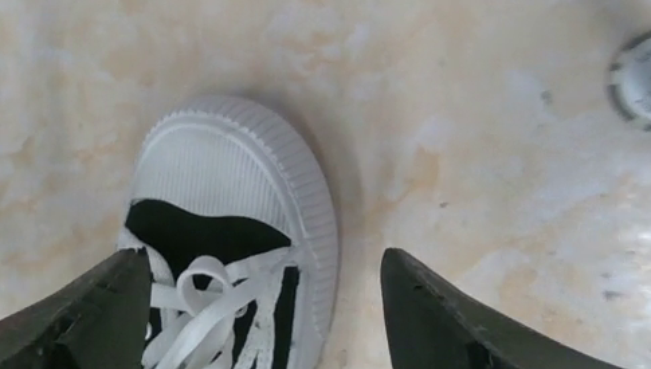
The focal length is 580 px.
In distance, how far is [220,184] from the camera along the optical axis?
0.235 metres

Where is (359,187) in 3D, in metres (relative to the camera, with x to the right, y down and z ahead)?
(0.014, 0.001, 0.263)

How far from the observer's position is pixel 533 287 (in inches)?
9.78

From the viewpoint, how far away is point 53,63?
29.7 centimetres

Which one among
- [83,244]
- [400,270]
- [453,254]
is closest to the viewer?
[400,270]

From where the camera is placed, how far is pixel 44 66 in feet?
0.978

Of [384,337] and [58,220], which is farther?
[58,220]

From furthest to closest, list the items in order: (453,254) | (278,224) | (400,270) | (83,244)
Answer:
(83,244) → (453,254) → (278,224) → (400,270)

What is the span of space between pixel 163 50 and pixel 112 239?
0.101 metres

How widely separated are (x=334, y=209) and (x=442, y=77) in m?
0.074

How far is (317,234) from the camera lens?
0.795 ft

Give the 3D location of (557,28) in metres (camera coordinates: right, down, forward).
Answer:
(0.093, -0.063, 0.241)

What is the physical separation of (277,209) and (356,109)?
0.204ft

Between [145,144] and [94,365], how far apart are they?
15.9cm

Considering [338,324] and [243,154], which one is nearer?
[243,154]

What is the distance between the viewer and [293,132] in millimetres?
251

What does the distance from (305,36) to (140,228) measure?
113mm

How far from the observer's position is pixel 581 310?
0.802 feet

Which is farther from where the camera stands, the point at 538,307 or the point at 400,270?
the point at 538,307

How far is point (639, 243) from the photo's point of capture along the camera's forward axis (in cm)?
23.8

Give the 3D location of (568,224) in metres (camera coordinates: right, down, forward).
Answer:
(0.098, 0.016, 0.244)

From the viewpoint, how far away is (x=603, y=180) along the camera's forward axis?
0.789 ft

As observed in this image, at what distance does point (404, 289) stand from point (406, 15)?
0.534 feet
